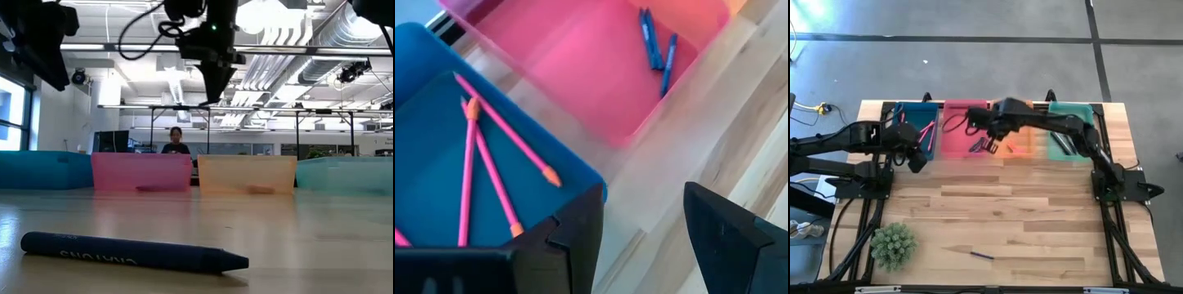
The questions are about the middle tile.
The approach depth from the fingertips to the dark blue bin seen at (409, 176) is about 15.1 cm.
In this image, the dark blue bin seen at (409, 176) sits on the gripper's left.
